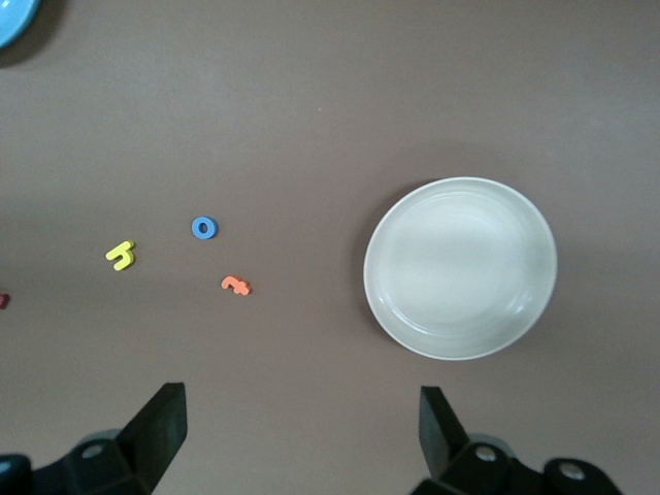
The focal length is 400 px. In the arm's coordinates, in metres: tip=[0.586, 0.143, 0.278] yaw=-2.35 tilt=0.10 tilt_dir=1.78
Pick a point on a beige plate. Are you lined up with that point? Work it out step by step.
Beige plate: at (460, 268)
Where the gripper would land: (333, 253)
Offset right in the picture ~ 0.138 m
Offset up in the picture ~ -0.017 m
Picture right, in the arm's axes = (cos(yaw), sin(yaw)) = (cos(-2.35), sin(-2.35)) = (-0.703, -0.711)
Picture up, in the arm's axes = (-sin(yaw), cos(yaw)) = (0.711, -0.703)
Move = offset right * picture right + offset up * picture up = 0.138 * (-0.703, -0.711) + (-0.017) * (0.711, -0.703) = (-0.109, -0.086) m
New position = tip + move = (0.586, 0.143) + (-0.109, -0.086) = (0.477, 0.057) m
Length of the move = sqrt((-0.109)**2 + (-0.086)**2) = 0.139 m
Lined up (within 0.02 m)? 0.139 >= 0.02, so no
